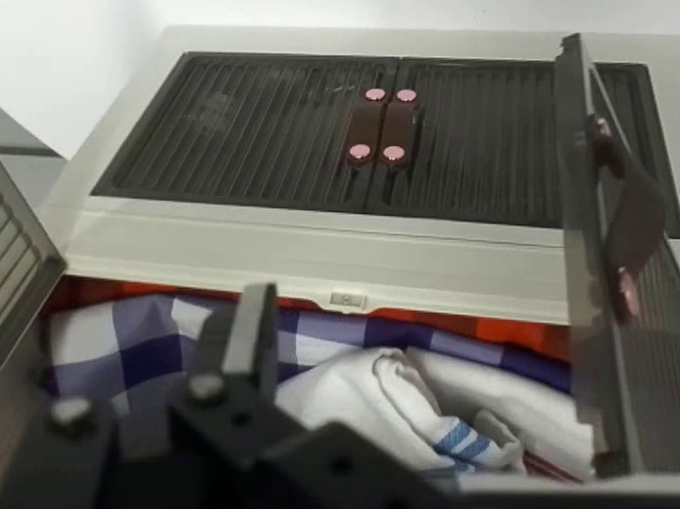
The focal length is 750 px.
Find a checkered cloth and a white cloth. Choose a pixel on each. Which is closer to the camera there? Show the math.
Checkered cloth: at (120, 341), depth ≈ 50.4 cm
White cloth: at (366, 392), depth ≈ 45.2 cm
Comparison: 45.2 < 50.4
Answer: white cloth
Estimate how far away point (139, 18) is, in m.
0.707
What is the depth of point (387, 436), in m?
0.455
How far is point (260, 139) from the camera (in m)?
0.558
